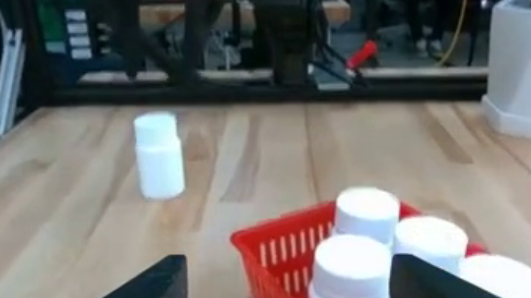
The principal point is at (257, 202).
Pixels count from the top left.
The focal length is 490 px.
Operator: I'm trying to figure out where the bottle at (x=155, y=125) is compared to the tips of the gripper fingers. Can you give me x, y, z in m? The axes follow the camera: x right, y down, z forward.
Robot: (-0.094, -0.080, 0.305)
